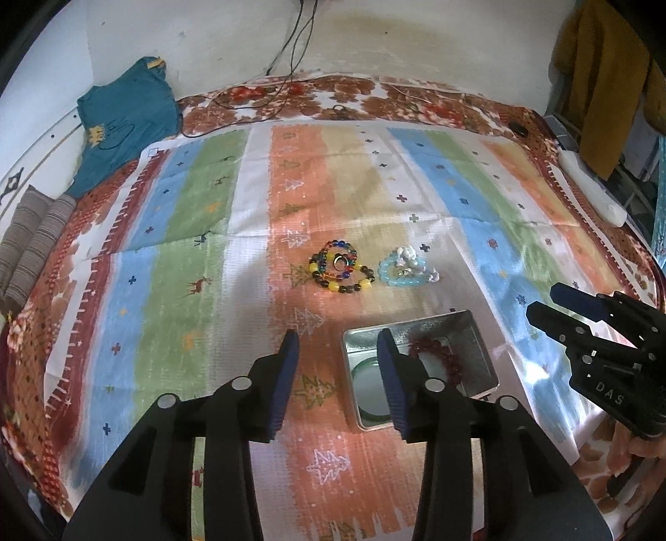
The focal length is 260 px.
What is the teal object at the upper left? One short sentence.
It is a teal cushion or bundle of fabric.
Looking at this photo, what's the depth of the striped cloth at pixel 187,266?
roughly 12.7 inches
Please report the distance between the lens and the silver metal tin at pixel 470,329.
roughly 9.4 inches
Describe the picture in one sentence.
Black gripper jaws reach over a colourful cloth on a bed, where beaded bracelets lie beside a metal tin, and a second black gripper is held at the right.
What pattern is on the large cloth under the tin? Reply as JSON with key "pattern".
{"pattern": "multicoloured stripes with small star and tree motifs"}
